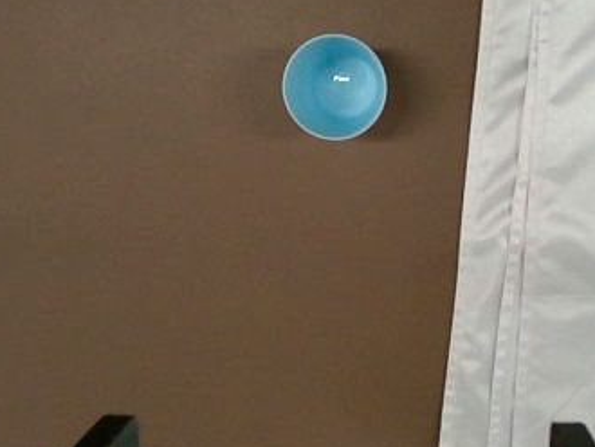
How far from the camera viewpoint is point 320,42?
1.787 feet

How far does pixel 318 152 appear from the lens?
60.0 centimetres

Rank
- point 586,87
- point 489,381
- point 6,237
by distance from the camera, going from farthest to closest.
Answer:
point 6,237 > point 489,381 > point 586,87

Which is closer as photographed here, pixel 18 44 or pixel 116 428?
pixel 116 428

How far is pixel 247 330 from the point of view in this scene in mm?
642

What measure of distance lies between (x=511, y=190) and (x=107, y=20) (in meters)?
0.37

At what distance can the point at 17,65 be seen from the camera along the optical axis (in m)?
0.63

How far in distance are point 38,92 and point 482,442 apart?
498 millimetres

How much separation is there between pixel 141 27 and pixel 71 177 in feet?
0.48

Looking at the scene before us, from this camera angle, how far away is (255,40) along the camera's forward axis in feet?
1.94

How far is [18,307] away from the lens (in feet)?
2.21

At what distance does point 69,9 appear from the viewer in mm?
613

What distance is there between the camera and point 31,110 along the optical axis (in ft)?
2.09

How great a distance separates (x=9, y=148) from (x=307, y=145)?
0.26m

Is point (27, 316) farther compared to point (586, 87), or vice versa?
point (27, 316)

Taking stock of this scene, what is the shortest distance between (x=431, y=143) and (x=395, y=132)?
0.105ft

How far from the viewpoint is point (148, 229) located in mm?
639

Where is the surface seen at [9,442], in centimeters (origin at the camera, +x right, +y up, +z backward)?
(-26.6, -20.4, -70.2)

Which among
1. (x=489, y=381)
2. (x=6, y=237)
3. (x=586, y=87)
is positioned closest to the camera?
(x=586, y=87)

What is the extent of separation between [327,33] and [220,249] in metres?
0.21

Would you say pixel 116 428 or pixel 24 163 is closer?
pixel 116 428

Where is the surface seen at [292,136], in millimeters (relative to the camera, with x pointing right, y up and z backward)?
(-2, 75, -601)

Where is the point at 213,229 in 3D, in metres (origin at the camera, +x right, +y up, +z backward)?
(-0.071, -0.005, -0.629)
